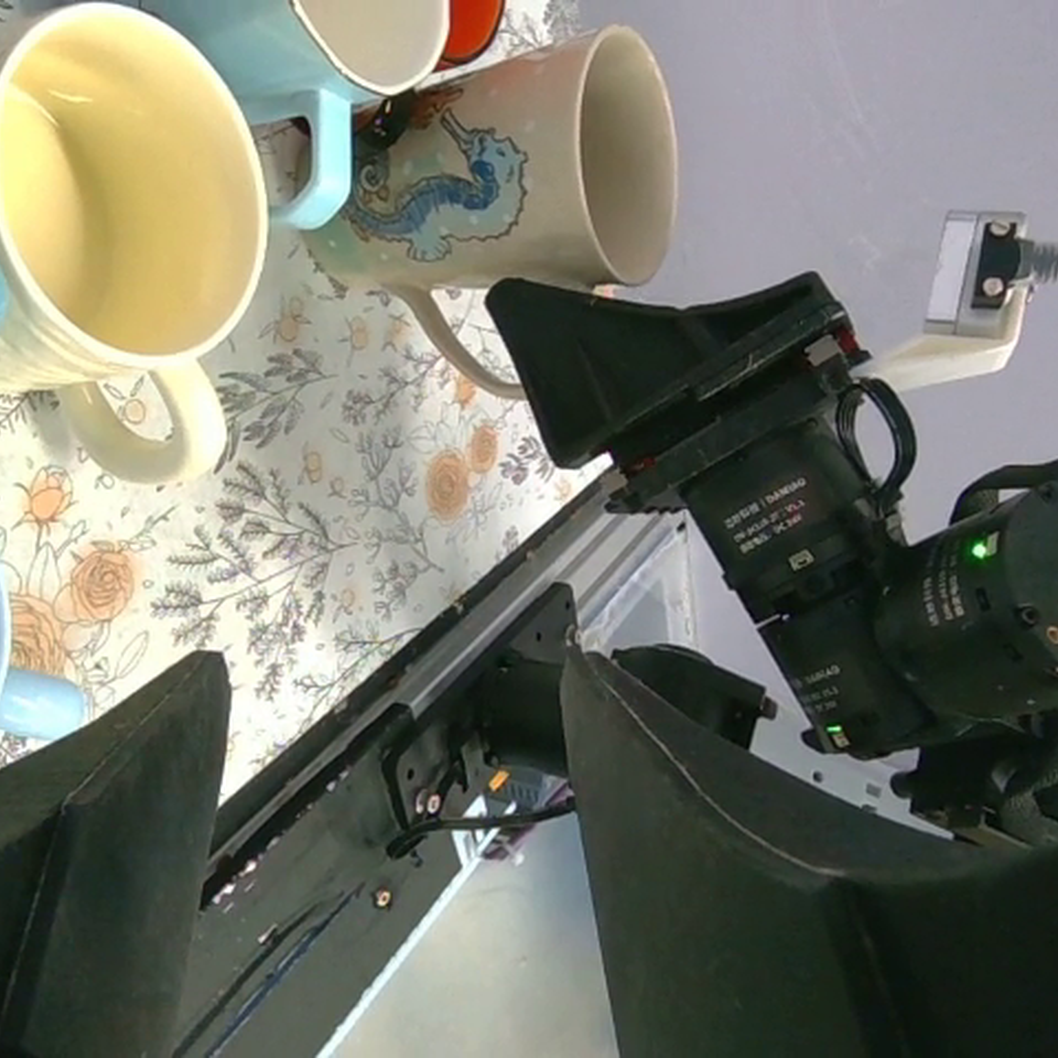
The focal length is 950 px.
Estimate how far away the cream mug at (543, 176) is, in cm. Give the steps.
True span ~ 13.5 cm
Endpoints: (408, 307), (658, 67)
Span in the image = sqrt((658 - 408)**2 + (307 - 67)**2) = 347 px
Distance from the camera = focal length * true span / span in the image = 950 * 13.5 / 347 = 37.0 cm
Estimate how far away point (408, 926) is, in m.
0.51
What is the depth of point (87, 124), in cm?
30.1
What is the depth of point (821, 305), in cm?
28.8
